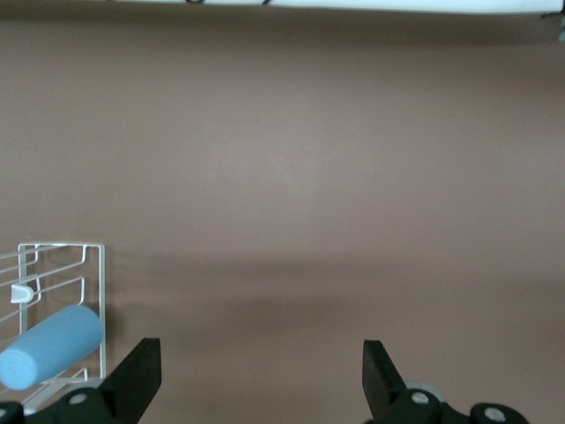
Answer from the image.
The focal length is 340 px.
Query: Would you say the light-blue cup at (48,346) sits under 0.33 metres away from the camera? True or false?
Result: false
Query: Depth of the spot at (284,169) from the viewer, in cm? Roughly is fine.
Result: roughly 55 centimetres
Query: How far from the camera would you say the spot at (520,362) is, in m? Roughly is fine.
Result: roughly 0.57 metres
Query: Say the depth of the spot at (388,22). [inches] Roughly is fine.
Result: roughly 21 inches
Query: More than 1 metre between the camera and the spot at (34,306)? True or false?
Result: false
